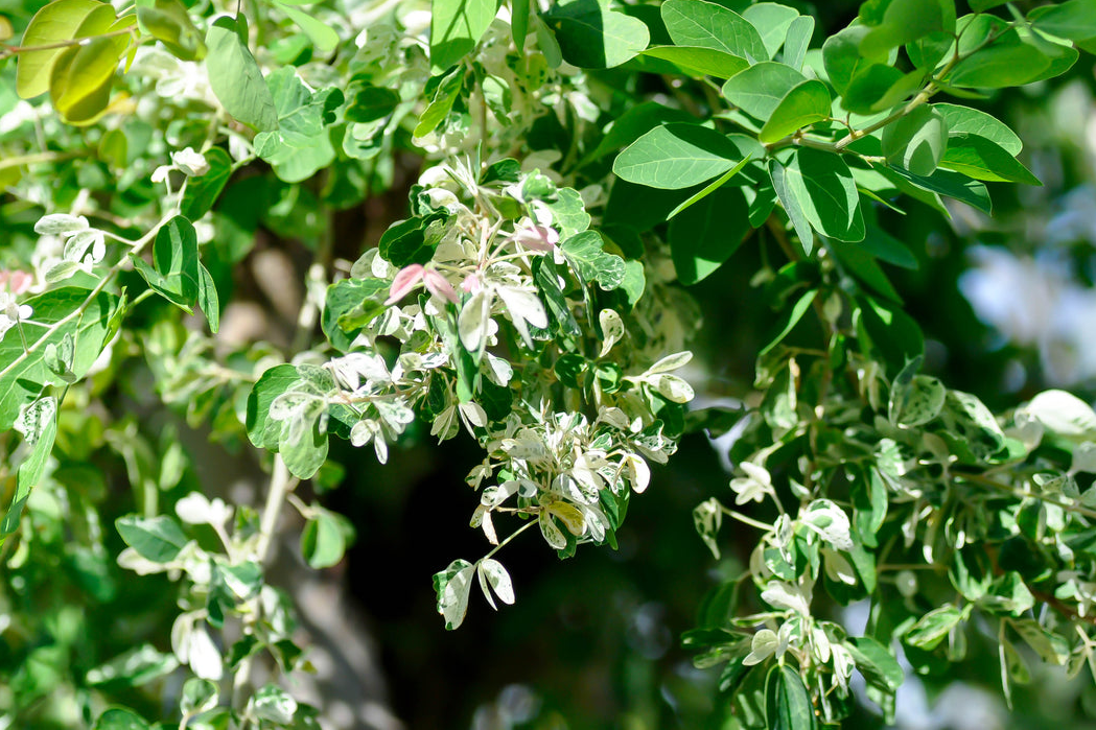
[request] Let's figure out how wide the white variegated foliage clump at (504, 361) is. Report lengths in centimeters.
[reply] Close to 13.1 cm.
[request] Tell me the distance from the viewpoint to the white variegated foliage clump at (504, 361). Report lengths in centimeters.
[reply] 37.4 cm from the camera.
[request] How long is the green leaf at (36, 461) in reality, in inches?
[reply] Around 2.0 in long.
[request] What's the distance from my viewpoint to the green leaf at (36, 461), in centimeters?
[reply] The green leaf at (36, 461) sits about 39.8 cm away.
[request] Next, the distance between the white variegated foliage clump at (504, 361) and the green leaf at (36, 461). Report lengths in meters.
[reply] ~0.164 m
